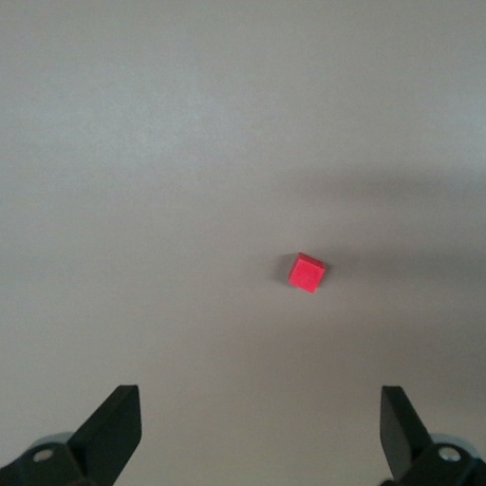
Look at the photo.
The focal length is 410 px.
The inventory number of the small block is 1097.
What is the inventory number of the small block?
It is 1097.
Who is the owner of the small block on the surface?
The photo cannot show that.
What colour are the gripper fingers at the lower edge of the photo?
The gripper fingers are black.
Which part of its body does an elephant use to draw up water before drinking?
An elephant uses its trunk to draw up water.
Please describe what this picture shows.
A small red cube rests on a plain greyish surface, with two dark gripper fingers visible at the lower corners.
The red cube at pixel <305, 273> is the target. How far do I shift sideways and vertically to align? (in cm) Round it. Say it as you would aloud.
three centimetres right, then one centimetre up
